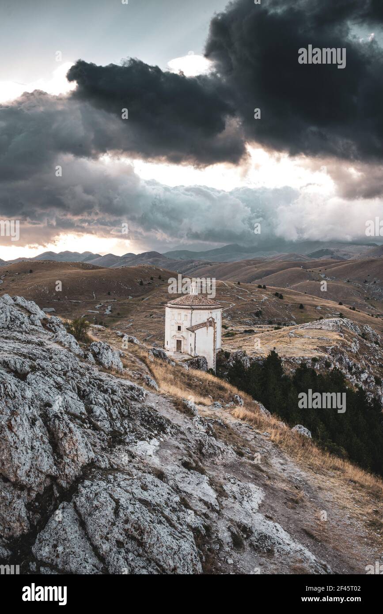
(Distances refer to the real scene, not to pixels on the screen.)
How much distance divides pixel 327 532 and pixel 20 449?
11.1 m

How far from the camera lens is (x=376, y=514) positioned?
13992mm

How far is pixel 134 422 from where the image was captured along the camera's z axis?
14.5 meters

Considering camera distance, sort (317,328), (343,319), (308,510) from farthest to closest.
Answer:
1. (343,319)
2. (317,328)
3. (308,510)

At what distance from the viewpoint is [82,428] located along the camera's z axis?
458 inches

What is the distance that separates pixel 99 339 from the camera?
30.6 m

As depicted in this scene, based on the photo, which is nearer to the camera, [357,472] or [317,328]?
[357,472]

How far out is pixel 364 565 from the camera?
34.8 feet

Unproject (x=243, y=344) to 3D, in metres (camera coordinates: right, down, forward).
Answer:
(8.43, 6.04, 52.47)

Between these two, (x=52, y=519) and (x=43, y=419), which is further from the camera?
(x=43, y=419)

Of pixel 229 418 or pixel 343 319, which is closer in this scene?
pixel 229 418

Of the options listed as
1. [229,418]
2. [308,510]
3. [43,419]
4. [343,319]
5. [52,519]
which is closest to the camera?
[52,519]

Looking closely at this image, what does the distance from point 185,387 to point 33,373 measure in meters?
16.3

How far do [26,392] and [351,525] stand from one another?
13.2 meters

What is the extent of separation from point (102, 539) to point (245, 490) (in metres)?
7.12

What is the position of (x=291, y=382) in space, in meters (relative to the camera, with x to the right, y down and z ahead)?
(11.83, 8.92, 38.44)

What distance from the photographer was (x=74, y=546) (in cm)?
773

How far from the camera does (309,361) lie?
42688 millimetres

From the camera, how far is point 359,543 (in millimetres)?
11805

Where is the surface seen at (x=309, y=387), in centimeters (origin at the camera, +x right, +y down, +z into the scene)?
(1355, 923, 3712)

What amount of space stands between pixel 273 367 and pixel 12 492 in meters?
35.3

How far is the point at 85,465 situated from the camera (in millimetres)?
9805
